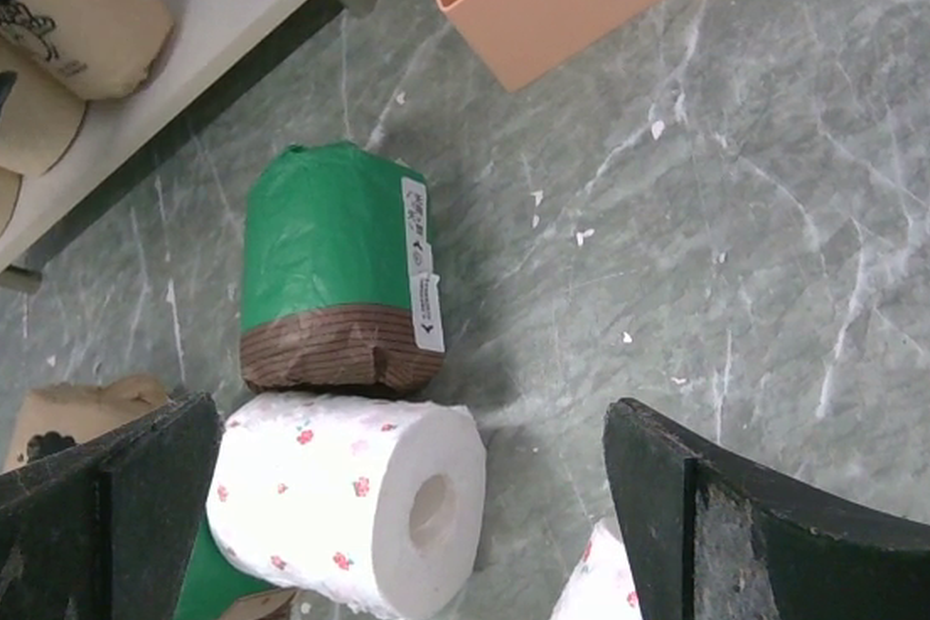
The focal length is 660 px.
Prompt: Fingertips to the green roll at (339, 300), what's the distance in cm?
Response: Estimated at 20 centimetres.

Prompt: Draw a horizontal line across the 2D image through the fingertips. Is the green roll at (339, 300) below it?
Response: No.

